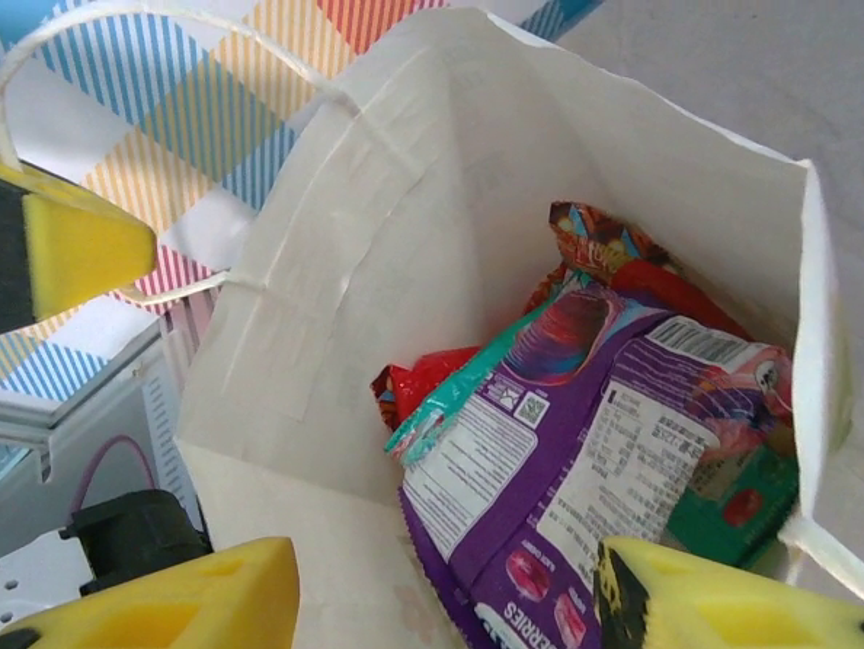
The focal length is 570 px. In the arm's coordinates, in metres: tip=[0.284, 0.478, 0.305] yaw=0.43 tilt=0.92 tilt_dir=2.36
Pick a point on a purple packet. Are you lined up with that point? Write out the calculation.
Purple packet: at (602, 495)
Spot straight below the gripper: (585, 572)
Offset right in the picture ≈ 0.009 m
Offset up in the picture ≈ 0.024 m
Picture right, in the arm's axes = (cos(yaw), sin(yaw)) = (cos(0.43), sin(0.43)) = (0.909, 0.417)
Picture up, in the arm's axes = (-sin(yaw), cos(yaw)) = (-0.417, 0.909)
Move = offset right * picture right + offset up * picture up = 0.009 * (0.909, 0.417) + 0.024 * (-0.417, 0.909) = (-0.002, 0.026) m
New position = tip + move = (0.284, 0.478) + (-0.002, 0.026) = (0.282, 0.504) m
Length of the move = sqrt((-0.002)^2 + 0.026^2) = 0.026 m
Lined up (within 0.02 m)? 0.026 >= 0.02, so no
